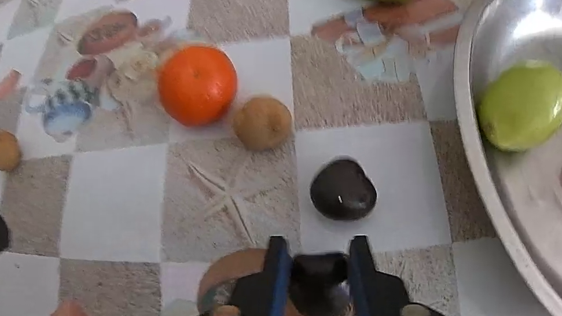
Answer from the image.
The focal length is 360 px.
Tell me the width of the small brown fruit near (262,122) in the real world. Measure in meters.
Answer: 0.025 meters
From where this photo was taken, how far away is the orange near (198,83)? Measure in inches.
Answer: 6.0 inches
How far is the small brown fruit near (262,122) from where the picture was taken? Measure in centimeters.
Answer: 15.6 centimeters
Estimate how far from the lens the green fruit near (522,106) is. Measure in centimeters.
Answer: 13.8 centimeters
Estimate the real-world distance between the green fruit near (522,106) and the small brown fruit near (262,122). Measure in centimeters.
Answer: 11.8 centimeters
